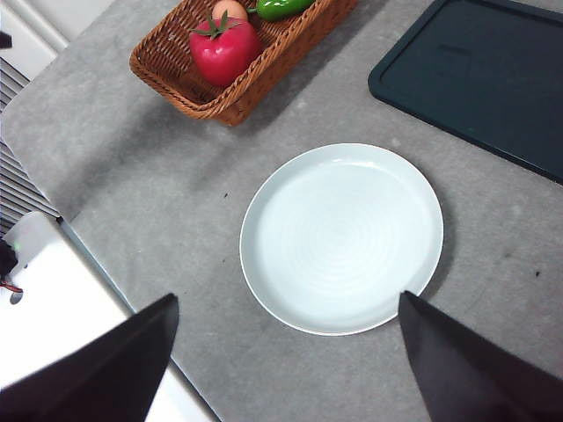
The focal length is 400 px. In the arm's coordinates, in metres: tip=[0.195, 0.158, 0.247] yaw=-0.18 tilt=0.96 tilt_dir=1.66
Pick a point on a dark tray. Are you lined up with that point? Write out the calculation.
Dark tray: at (476, 68)
Going straight down, the gripper lands at: (393, 391)
Error right in the image ~ 0.121 m
Error up in the image ~ 0.290 m
Image right, in the arm's axes = (cos(yaw), sin(yaw)) = (cos(-0.18), sin(-0.18)) = (0.984, -0.179)
Image up, in the arm's axes = (-sin(yaw), cos(yaw)) = (0.179, 0.984)
Move = error right * image right + error up * image up = 0.121 * (0.984, -0.179) + 0.290 * (0.179, 0.984) = (0.171, 0.264) m
New position = tip + move = (0.195, 0.158) + (0.171, 0.264) = (0.366, 0.422) m
Length of the move = sqrt(0.171**2 + 0.264**2) = 0.315 m
Lined up (within 0.02 m)? 0.315 >= 0.02, so no
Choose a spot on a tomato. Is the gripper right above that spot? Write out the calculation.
Tomato: at (225, 44)
Going straight down, the gripper lands at: (393, 391)
Error right in the image ~ -0.123 m
Error up in the image ~ 0.342 m
Image right, in the arm's axes = (cos(yaw), sin(yaw)) = (cos(-0.18), sin(-0.18)) = (0.984, -0.179)
Image up, in the arm's axes = (-sin(yaw), cos(yaw)) = (0.179, 0.984)
Move = error right * image right + error up * image up = -0.123 * (0.984, -0.179) + 0.342 * (0.179, 0.984) = (-0.060, 0.359) m
New position = tip + move = (0.195, 0.158) + (-0.060, 0.359) = (0.135, 0.517) m
Length of the move = sqrt((-0.060)**2 + 0.359**2) = 0.364 m
Lined up (within 0.02 m)? 0.364 >= 0.02, so no
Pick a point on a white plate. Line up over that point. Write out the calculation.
White plate: at (343, 230)
Going straight down, the gripper lands at: (393, 391)
Error right in the image ~ -0.026 m
Error up in the image ~ 0.137 m
Image right, in the arm's axes = (cos(yaw), sin(yaw)) = (cos(-0.18), sin(-0.18)) = (0.984, -0.179)
Image up, in the arm's axes = (-sin(yaw), cos(yaw)) = (0.179, 0.984)
Move = error right * image right + error up * image up = -0.026 * (0.984, -0.179) + 0.137 * (0.179, 0.984) = (-0.001, 0.139) m
New position = tip + move = (0.195, 0.158) + (-0.001, 0.139) = (0.194, 0.297) m
Length of the move = sqrt((-0.001)**2 + 0.139**2) = 0.139 m
Lined up already (within 0.02 m)? 0.139 >= 0.02, so no
